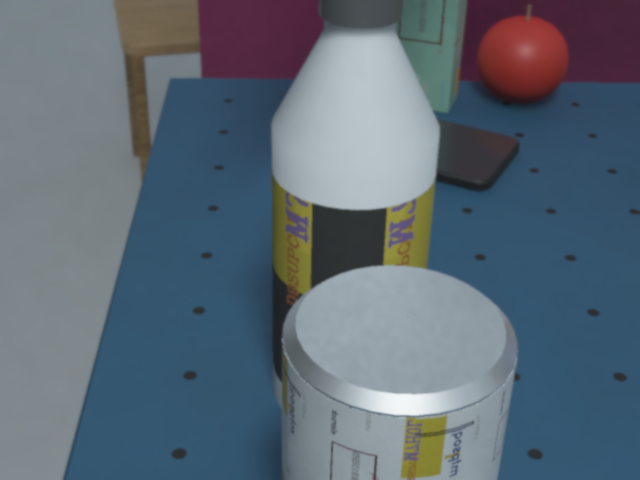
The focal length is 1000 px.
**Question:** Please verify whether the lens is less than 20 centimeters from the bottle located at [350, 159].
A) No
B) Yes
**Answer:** A)

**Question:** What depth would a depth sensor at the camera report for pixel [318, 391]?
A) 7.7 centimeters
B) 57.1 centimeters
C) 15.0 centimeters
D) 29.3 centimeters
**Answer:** D)

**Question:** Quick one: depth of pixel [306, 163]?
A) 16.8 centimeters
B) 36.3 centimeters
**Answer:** B)

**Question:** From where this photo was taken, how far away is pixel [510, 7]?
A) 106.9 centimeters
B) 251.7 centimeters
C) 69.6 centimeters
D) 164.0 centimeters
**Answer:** A)

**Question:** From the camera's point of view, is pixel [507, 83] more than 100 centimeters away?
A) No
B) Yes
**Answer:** A)

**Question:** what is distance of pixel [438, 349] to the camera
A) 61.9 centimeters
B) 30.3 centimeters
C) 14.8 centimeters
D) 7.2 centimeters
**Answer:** B)

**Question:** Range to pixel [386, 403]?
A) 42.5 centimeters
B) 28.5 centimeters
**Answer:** B)

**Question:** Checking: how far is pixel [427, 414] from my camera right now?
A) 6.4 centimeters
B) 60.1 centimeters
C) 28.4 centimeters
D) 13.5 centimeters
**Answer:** C)

